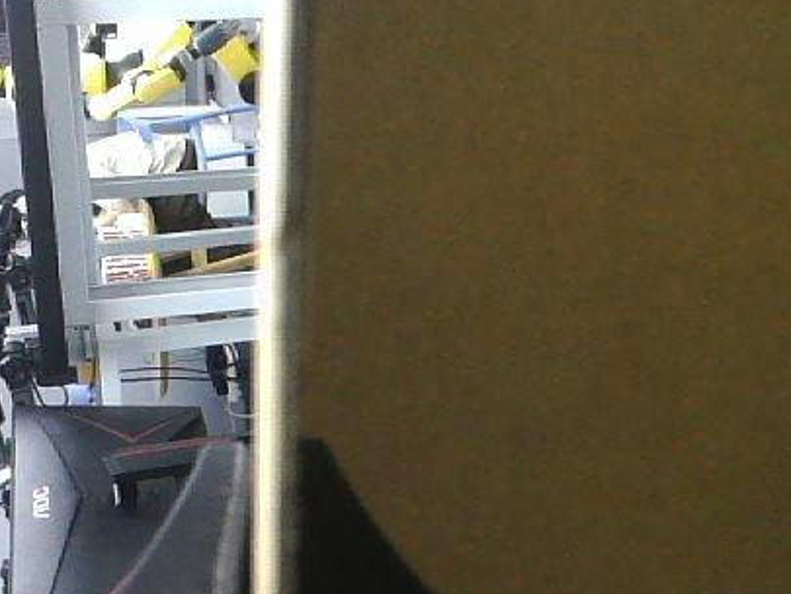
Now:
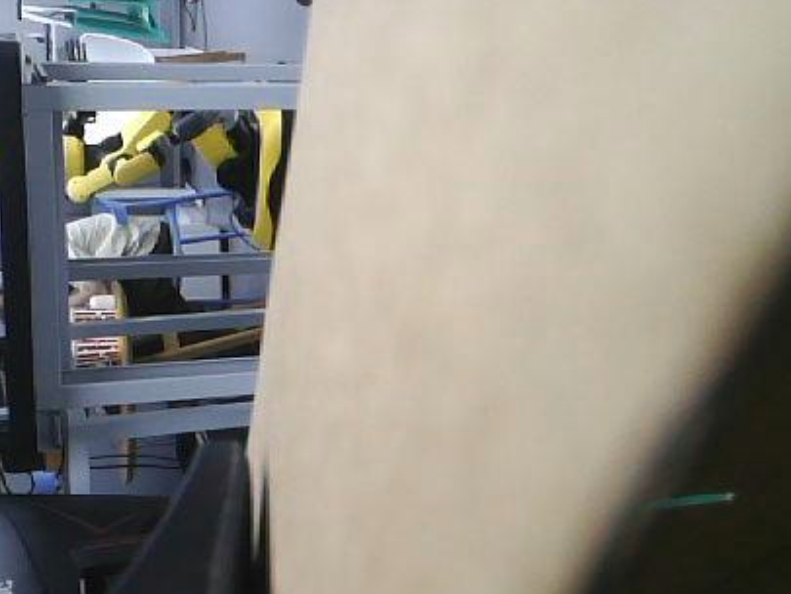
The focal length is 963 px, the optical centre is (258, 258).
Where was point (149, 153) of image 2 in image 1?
[170, 68]
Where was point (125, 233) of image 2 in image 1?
[151, 151]
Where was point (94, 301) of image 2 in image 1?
[122, 220]
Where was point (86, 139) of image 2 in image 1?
[108, 57]
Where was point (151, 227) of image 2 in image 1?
[176, 145]
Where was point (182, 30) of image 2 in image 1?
out of view
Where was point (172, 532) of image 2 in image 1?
on the gripper
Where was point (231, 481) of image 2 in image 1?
on the gripper
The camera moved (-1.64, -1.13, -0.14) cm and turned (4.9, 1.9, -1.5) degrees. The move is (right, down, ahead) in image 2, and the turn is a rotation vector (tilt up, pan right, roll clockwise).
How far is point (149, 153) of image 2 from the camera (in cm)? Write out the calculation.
In image 1: (170, 68)
Lens distortion: small
Without the rotation = (170, 68) rotated by (-4.9, -1.9, 1.5) degrees = (143, 149)
Shift in x = 143 - 149 = -6 px, too small to triangulate
Depth by eye ≈ 330.7 cm
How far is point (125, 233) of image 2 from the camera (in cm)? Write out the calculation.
In image 1: (151, 151)
Lens distortion: small
Without the rotation = (151, 151) rotated by (-4.9, -1.9, 1.5) degrees = (121, 230)
Shift in x = 121 - 125 = -4 px, too small to triangulate
Depth by eye ≈ 349.4 cm
